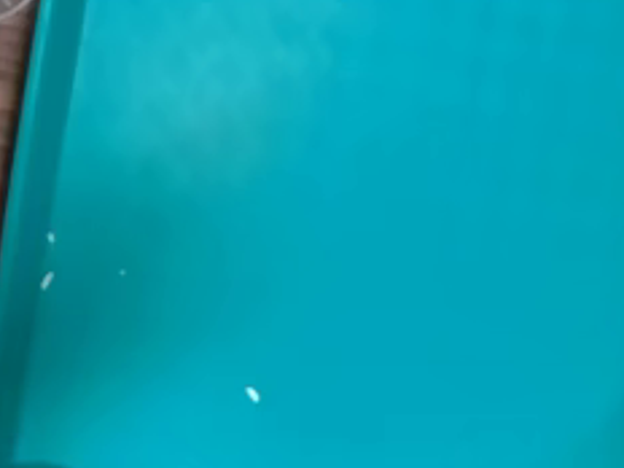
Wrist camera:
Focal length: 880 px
Going straight from the surface at [44, 117] to the surface at [442, 92] covers 139 mm.
The surface at [619, 154] has a depth from the camera of 342 mm.
Relative to the camera, the surface at [44, 117] sits at a depth of 268 mm.
